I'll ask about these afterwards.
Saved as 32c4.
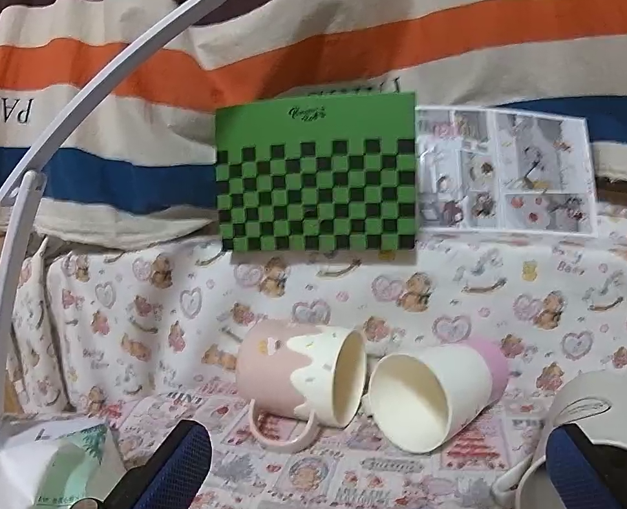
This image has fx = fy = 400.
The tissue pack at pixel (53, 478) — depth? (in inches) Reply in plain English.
The range from the camera to the tissue pack at pixel (53, 478) is 6.0 inches.
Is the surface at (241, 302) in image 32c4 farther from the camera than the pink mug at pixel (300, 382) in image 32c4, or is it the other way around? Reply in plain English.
Of the two, the surface at (241, 302) in image 32c4 and the pink mug at pixel (300, 382) in image 32c4, the farther is the surface at (241, 302) in image 32c4.
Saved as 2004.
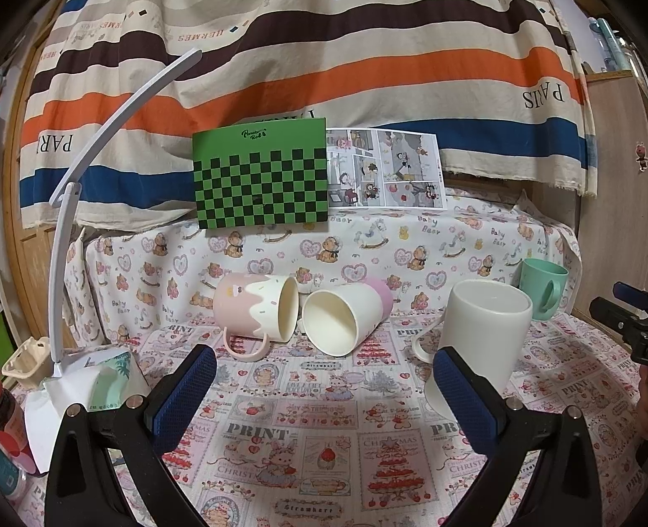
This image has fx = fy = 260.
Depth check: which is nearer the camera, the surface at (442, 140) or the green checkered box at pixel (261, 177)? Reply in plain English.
Comparing the surface at (442, 140) and the green checkered box at pixel (261, 177), the smaller distance from the camera belongs to the green checkered box at pixel (261, 177).
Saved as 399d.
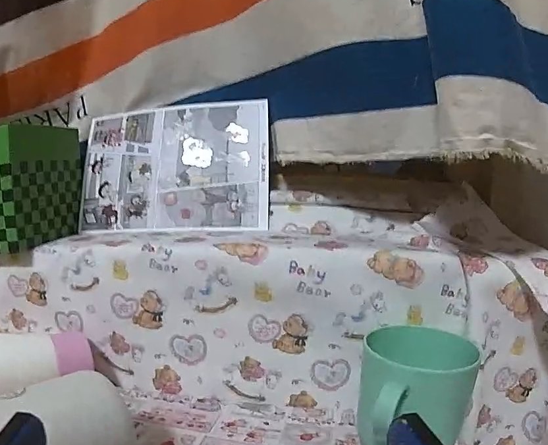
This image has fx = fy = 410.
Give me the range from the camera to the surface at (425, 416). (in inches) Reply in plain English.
From the viewpoint of this photo, the surface at (425, 416) is 9.2 inches away.
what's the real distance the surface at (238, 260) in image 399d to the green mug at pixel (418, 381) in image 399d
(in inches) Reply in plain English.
The Euclidean distance from the surface at (238, 260) in image 399d to the green mug at pixel (418, 381) in image 399d measures 6.9 inches.
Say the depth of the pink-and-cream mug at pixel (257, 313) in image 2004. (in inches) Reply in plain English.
The pink-and-cream mug at pixel (257, 313) in image 2004 appears at a camera distance of 11.0 inches.
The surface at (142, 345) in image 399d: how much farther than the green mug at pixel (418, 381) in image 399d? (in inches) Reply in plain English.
The distance from the camera to the surface at (142, 345) in image 399d exceeds that to the green mug at pixel (418, 381) in image 399d by 4.9 inches.
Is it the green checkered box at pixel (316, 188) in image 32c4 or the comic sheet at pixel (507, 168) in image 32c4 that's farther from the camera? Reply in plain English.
In terms of distance to the camera, between the green checkered box at pixel (316, 188) in image 32c4 and the comic sheet at pixel (507, 168) in image 32c4 the larger belongs to the comic sheet.
